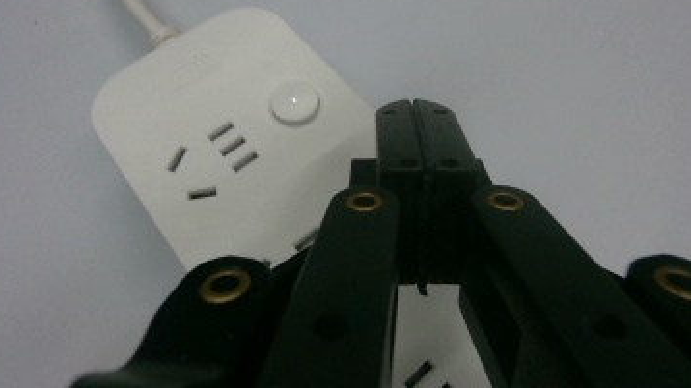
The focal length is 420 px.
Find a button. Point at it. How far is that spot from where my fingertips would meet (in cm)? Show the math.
Where the fingertips would meet: pixel (400, 138), depth ≈ 10.8 cm
Button: pixel (296, 97), depth ≈ 12.8 cm
Ahead = object depth − fingertip depth = 12.8 − 10.8 = 2.0 cm
Right of the fingertips ≈ -3.1 cm
Down from the fingertips ≈ -1.3 cm
Total distance = √(ahead² + right² + down²) = √(2.0² + (-3.1)² + (-1.3)²) = 3.9 cm
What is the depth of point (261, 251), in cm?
10.9
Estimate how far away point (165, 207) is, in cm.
11.4
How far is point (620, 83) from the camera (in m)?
0.169
